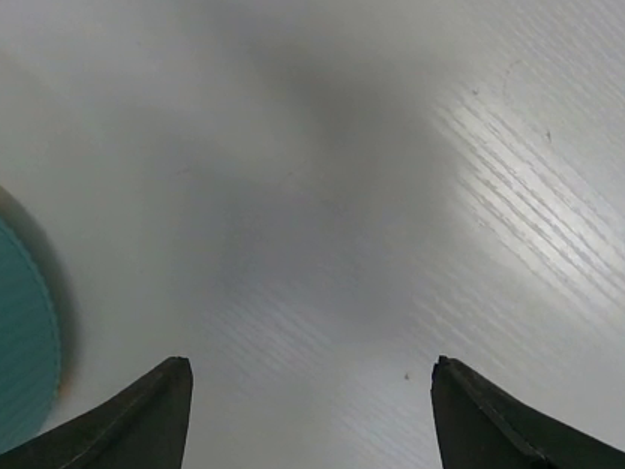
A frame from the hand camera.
Question: How far is the point at 583,47 from where the picture was taken? Answer in a sentence.
Answer: In this image, the depth of the point at 583,47 is roughly 0.207 m.

Question: Guess how far the point at 541,110 is from the lens. Answer in a sentence.
Answer: The camera is separated from the point at 541,110 by 0.212 m.

Question: Please compute the straight-line distance between the point at 294,134 and the point at 562,381. Answer in a sentence.
Answer: The distance separating the point at 294,134 and the point at 562,381 is roughly 0.144 m.

Question: what is distance of the point at 573,65 to the camera
Answer in a sentence.
Answer: In this image, the depth of the point at 573,65 is roughly 0.208 m.

Question: What distance is the point at 562,381 from the camera at? Answer in a sentence.
Answer: Measured from the camera, the point at 562,381 is 0.231 m away.

Question: I need the actual distance from the point at 541,110 to the point at 583,47, not the on-screen one. Answer in a sentence.
Answer: The point at 583,47 lies at a distance from the point at 541,110 of about 0.024 m.

Question: Work out how far the point at 294,134 is from the camera's viewpoint. Answer in a sentence.
Answer: From the lens, the point at 294,134 is about 0.226 m away.

Question: what is distance of the point at 616,373 to the camera
Answer in a sentence.
Answer: The depth of the point at 616,373 is 0.227 m.

